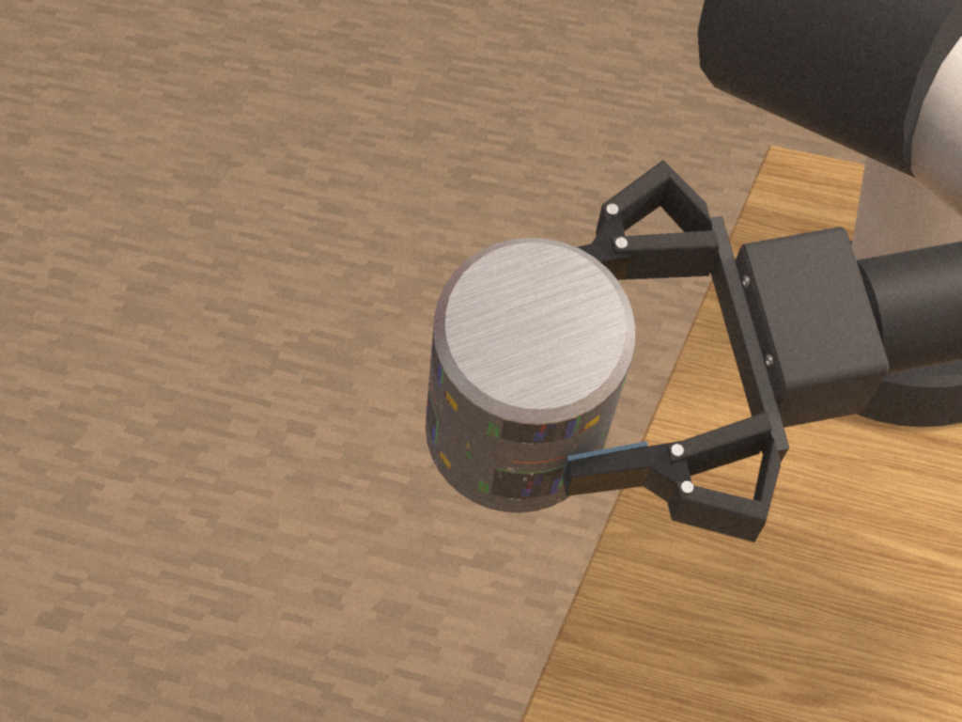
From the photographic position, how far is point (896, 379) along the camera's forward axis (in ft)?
3.437

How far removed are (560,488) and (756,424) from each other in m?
0.085

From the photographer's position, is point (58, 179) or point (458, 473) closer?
point (458, 473)

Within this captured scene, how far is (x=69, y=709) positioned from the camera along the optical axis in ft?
6.651

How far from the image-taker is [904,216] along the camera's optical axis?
3.334 ft

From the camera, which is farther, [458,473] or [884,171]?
[884,171]

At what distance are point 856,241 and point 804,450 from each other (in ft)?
0.361

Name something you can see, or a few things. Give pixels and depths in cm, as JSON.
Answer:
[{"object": "can", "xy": [524, 370], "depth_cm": 74.8}]

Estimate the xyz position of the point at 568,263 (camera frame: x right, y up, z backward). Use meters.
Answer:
(0.032, 0.036, -0.766)

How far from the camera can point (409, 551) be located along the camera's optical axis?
7.195ft

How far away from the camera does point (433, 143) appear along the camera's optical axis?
2.759 meters

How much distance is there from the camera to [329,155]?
2736 mm

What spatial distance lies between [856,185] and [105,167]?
165.0 centimetres

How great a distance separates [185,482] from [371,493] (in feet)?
0.669

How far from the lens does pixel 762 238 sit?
1.188 meters

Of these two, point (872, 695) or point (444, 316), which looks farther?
point (872, 695)

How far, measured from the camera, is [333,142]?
2758 mm

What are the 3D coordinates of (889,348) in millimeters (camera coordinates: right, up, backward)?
(158, 5, -806)
